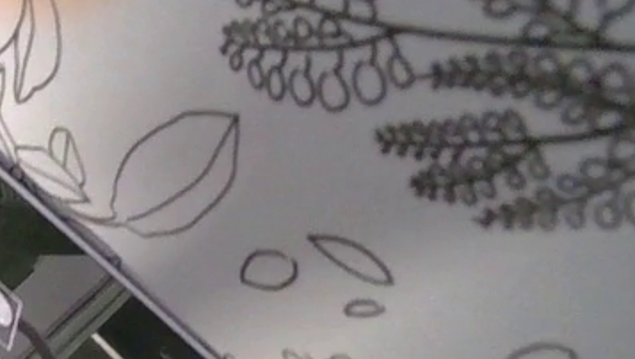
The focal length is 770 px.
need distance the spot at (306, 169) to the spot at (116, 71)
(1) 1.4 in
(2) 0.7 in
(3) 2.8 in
2
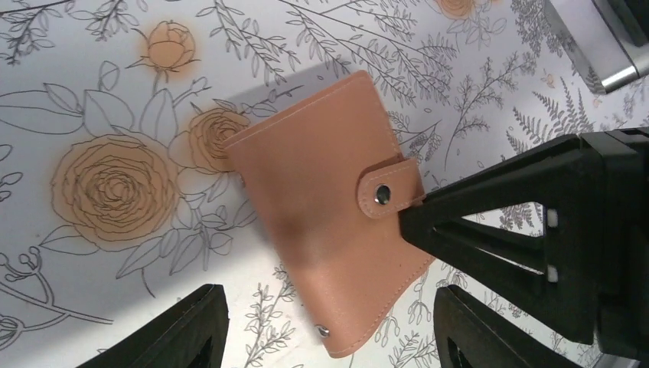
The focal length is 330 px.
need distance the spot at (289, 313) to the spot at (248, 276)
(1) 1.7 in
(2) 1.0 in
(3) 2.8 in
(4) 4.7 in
2
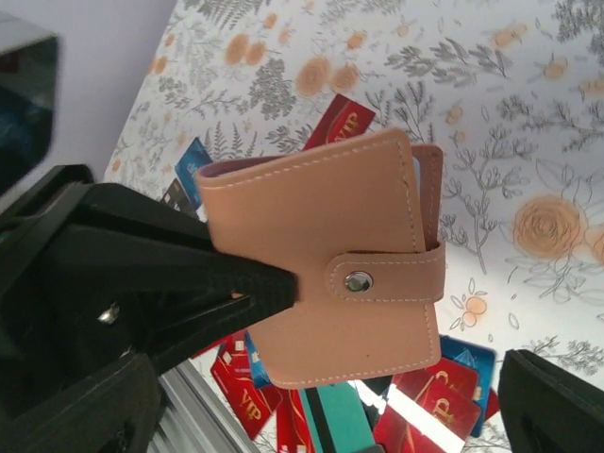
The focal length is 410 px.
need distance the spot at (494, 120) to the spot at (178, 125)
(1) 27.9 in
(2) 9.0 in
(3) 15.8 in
3
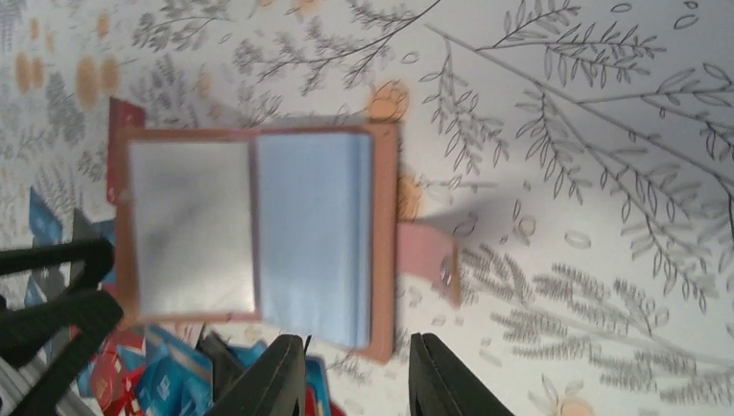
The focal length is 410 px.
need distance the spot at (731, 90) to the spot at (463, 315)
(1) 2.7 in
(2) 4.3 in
2
